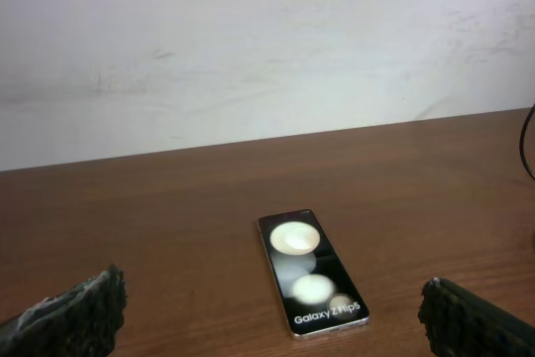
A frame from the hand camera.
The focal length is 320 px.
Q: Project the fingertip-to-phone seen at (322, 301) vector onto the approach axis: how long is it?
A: about 14.1 cm
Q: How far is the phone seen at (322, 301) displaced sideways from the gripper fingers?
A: right by 3.9 cm
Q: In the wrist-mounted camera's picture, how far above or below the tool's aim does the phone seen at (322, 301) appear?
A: down by 15.5 cm
